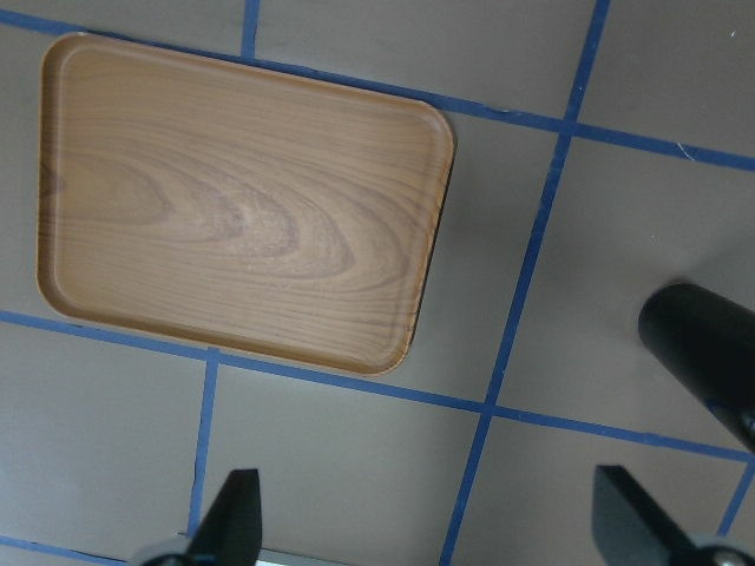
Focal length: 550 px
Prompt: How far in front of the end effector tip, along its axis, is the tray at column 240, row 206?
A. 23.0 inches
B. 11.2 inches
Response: B. 11.2 inches

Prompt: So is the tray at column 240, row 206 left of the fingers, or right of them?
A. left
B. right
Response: A. left

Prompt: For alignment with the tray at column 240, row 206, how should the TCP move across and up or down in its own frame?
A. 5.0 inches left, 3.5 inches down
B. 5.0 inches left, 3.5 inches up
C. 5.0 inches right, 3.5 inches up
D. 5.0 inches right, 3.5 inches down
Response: B. 5.0 inches left, 3.5 inches up

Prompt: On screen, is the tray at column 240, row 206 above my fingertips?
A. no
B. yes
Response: B. yes

